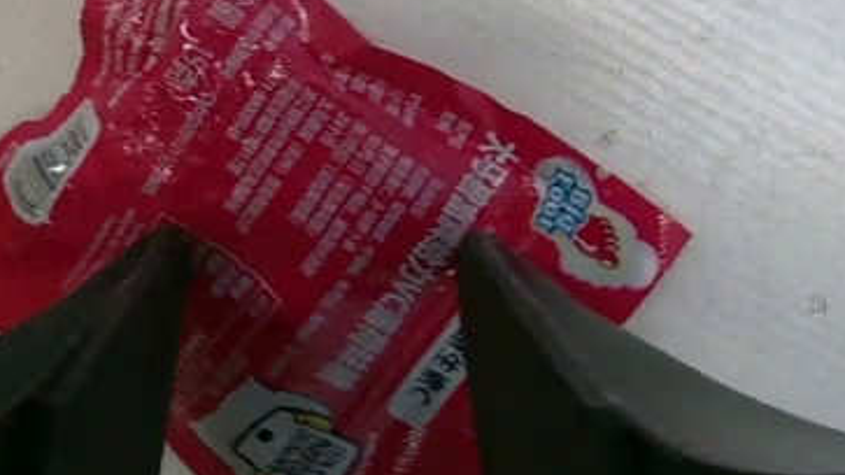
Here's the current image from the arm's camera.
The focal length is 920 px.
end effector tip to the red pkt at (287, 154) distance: 2 centimetres
